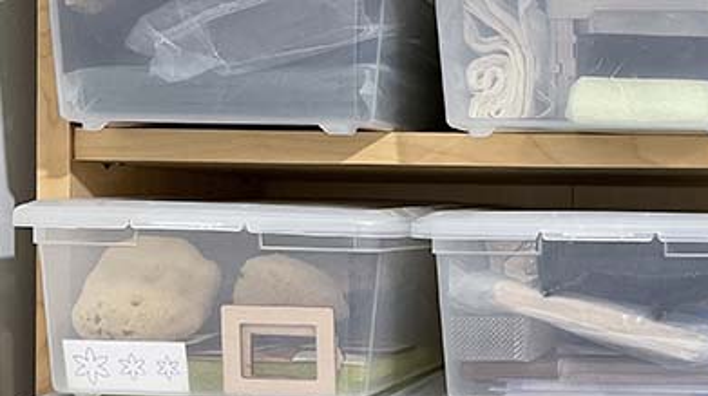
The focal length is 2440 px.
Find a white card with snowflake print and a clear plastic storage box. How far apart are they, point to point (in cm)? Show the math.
White card with snowflake print: pixel (127, 367), depth: about 129.7 cm
Clear plastic storage box: pixel (232, 301), depth: about 128.9 cm
Gap in the image plane: about 6.7 cm
Depth gap = 129.7 - 128.9 = 0.8 cm
Straight-line distance = sqrt(gap in the image plane^2 + depth gap^2) = sqrt(6.7^2 + 0.8^2) = 6.7 cm
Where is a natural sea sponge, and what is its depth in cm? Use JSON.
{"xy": [147, 292], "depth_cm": 128.7}
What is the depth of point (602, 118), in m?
1.266
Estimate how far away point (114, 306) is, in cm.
128.7
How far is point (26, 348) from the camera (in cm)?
140.4
